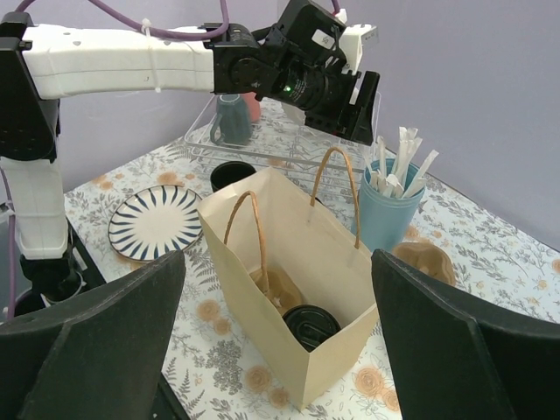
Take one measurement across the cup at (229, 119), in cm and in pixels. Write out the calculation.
Real size ≈ 8.5 cm
Opposite edges: (215, 119), (250, 119)
Apparent size = 250 − 215 = 35 px
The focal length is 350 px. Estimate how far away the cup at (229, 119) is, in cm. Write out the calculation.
Distance from the camera = focal length × real size ÷ apparent size = 350 × 8.5 ÷ 35 = 85.0 cm
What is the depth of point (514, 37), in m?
0.580
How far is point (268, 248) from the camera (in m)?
0.573
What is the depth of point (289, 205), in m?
0.454
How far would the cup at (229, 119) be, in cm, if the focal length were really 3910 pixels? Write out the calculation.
Distance from the camera = focal length × real size ÷ apparent size = 3910 × 8.5 ÷ 35 = 949.6 cm
